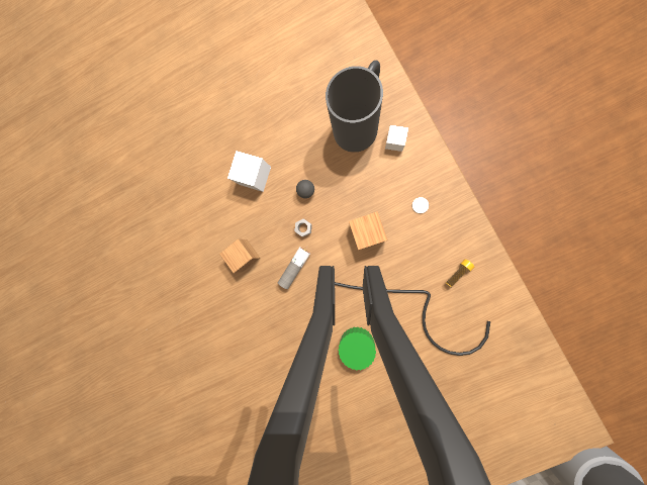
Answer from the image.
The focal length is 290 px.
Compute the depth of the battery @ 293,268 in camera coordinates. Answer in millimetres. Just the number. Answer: 464
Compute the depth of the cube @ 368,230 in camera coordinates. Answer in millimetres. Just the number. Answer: 426
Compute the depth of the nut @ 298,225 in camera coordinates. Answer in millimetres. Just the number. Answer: 476
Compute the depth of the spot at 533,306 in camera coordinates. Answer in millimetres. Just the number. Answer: 437
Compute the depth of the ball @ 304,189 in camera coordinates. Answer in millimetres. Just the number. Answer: 456
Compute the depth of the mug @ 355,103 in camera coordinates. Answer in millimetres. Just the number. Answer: 457
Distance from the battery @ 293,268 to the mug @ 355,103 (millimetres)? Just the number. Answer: 282
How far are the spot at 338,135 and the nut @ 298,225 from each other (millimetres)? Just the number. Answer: 154
